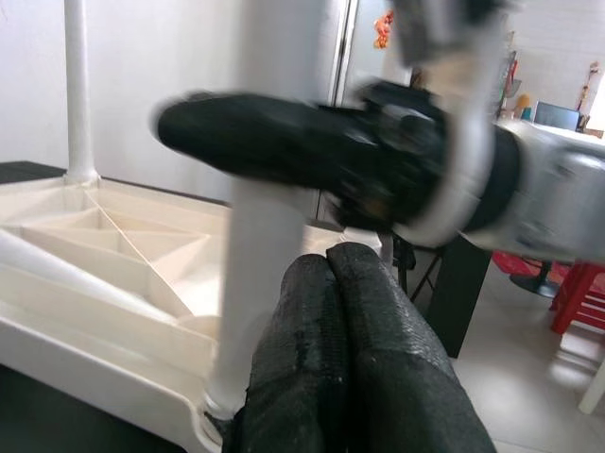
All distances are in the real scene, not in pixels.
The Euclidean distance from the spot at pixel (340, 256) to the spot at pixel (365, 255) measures 0.5 centimetres.
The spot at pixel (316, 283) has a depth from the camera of 7.4 centimetres.
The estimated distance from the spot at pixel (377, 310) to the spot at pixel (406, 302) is 0.7 centimetres.
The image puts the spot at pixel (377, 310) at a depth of 6.5 centimetres.
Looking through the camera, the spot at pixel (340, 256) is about 8.5 centimetres away.
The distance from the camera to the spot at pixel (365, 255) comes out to 8.4 centimetres.
